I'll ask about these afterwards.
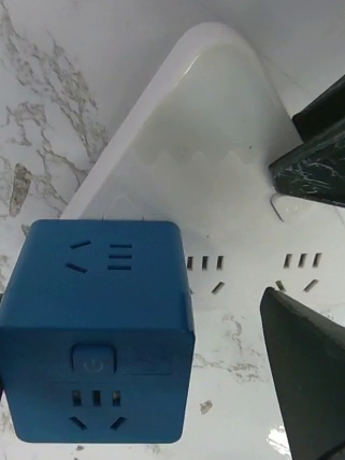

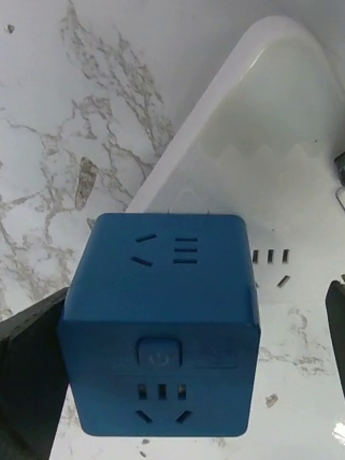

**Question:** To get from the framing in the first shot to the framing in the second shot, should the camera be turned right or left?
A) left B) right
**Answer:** A

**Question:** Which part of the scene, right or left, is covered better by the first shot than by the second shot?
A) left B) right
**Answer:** B

